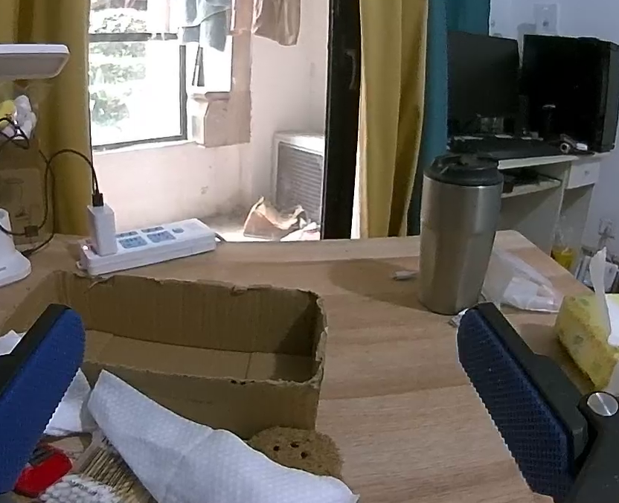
**Given the yellow tissue pack at (617,348) and the cotton swab pack at (97,492), return the one closer to the camera.**
the cotton swab pack

**Looking at this photo, what's the depth of the point at (579,383)?**
0.371 metres

**Along the camera's depth axis, how much farther is the steel tumbler at (460,234) than the brown sponge at (299,444)?**
0.165 metres

**is the low cardboard box at (203,341) further away than 0.2 metres from cam**
yes

**Where along the depth axis is the power strip at (150,242), counting from the camera?**
0.597 metres

**What distance is the rolled white towel at (231,482) from the camera at?**
0.222 metres

**In this picture, how far from the camera is the point at (172,368)?**
0.394 metres

**Does the camera see the point at (517,433) from a shorter distance than the point at (264,114)?**
yes

